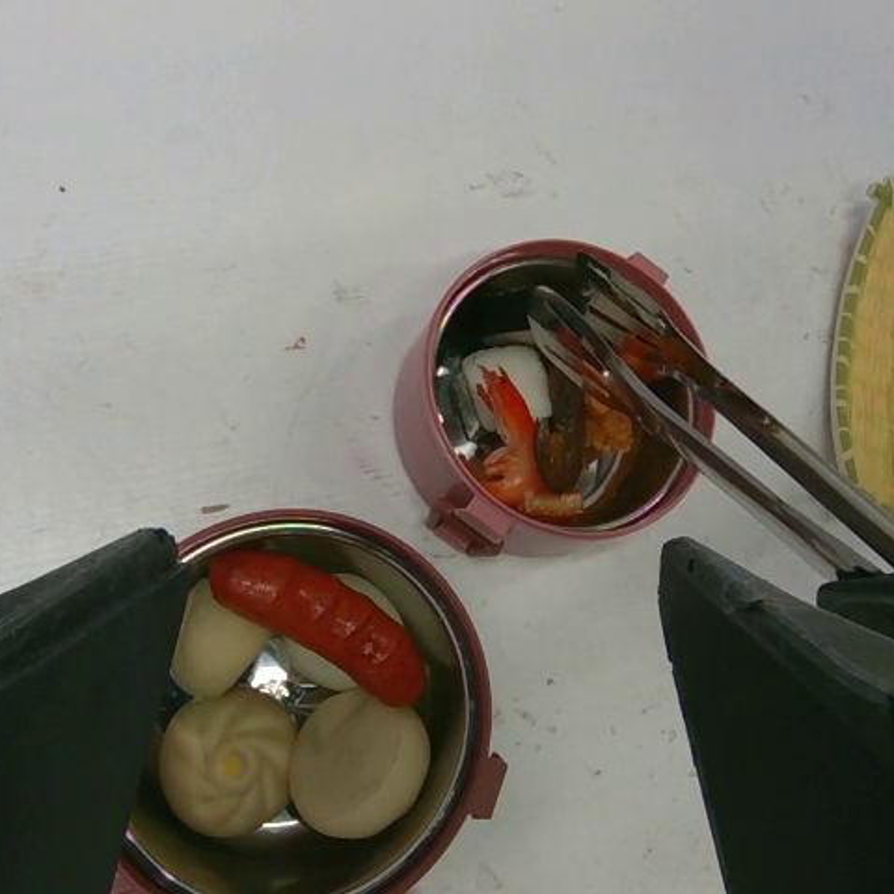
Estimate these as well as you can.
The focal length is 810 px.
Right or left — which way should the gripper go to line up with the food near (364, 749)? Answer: Left
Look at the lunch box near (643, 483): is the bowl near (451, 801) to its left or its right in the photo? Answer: Left
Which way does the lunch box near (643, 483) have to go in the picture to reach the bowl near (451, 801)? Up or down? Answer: Down
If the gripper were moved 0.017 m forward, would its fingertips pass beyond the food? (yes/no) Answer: No
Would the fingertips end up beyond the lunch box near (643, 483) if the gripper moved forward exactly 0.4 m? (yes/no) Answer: Yes
